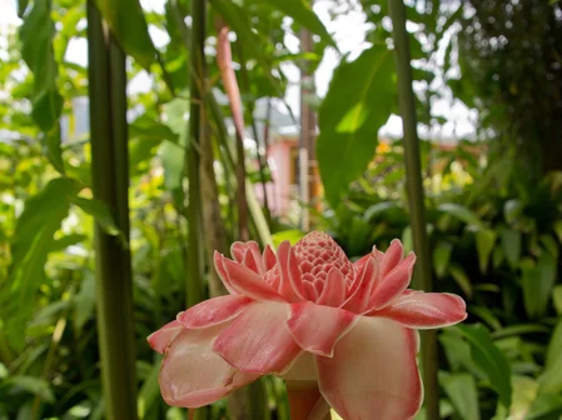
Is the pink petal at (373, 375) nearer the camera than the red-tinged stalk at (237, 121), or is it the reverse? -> The pink petal
